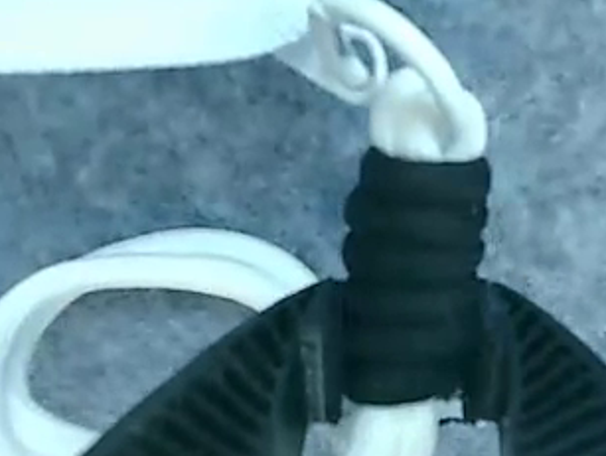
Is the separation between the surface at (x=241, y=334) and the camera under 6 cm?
no
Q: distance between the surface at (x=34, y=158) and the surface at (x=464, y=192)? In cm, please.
7.6 cm
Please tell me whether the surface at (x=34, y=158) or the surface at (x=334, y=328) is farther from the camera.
It would be the surface at (x=34, y=158).
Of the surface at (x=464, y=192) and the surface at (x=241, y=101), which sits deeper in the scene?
The farther one is the surface at (x=241, y=101).
